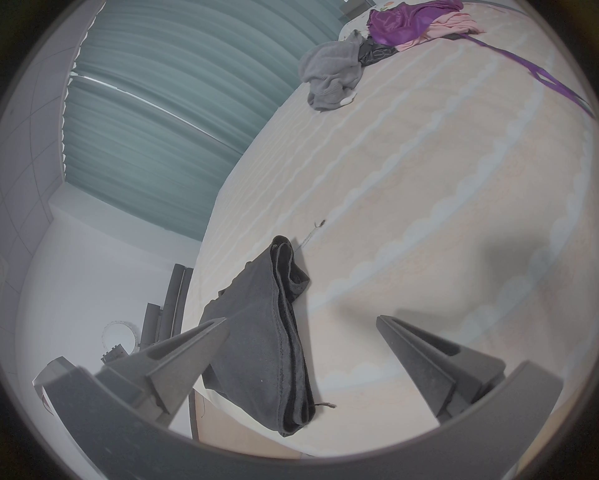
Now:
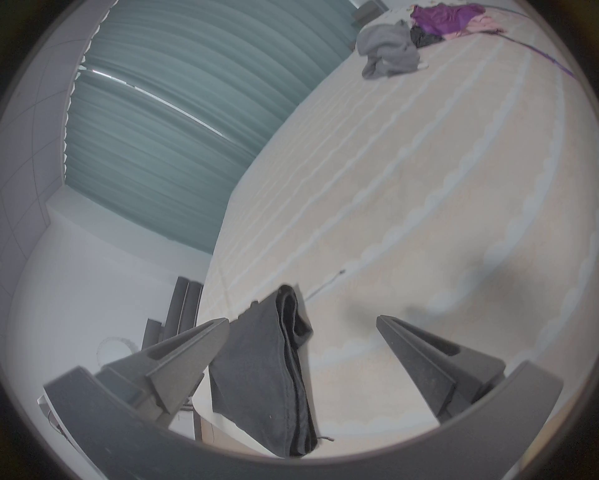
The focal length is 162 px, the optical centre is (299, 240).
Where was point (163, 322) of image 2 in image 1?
[161, 306]
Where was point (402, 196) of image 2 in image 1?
hidden
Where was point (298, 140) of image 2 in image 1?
[257, 162]
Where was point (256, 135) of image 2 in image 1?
[242, 134]
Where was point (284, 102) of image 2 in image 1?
[268, 102]
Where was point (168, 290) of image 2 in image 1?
[166, 276]
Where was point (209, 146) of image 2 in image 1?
[198, 144]
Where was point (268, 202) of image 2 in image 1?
[228, 222]
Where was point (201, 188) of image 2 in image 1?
[193, 183]
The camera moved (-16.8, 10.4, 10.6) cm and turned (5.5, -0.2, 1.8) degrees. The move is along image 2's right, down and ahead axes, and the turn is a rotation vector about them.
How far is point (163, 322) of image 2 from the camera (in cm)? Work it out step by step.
In image 1: (161, 306)
Lens distortion: too large to triangulate
Depth by eye ≈ 148.0 cm
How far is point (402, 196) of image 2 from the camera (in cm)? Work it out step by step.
In image 1: hidden, so can't triangulate
Depth by eye ≈ 15.5 cm
